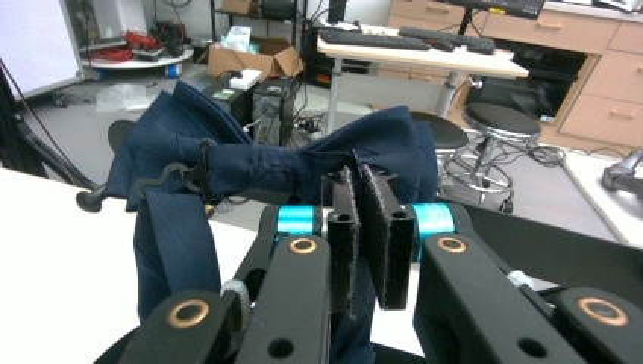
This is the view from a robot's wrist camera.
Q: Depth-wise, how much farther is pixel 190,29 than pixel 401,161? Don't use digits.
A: Two hundred eighty-four centimetres.
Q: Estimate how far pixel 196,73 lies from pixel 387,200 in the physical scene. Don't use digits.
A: Two hundred ninety-five centimetres.
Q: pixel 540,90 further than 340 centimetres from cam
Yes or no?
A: No.
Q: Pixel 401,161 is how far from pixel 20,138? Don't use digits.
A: One hundred forty centimetres.
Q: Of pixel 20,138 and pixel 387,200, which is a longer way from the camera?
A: Pixel 20,138.
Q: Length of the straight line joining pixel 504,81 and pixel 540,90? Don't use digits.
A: Twenty-four centimetres.
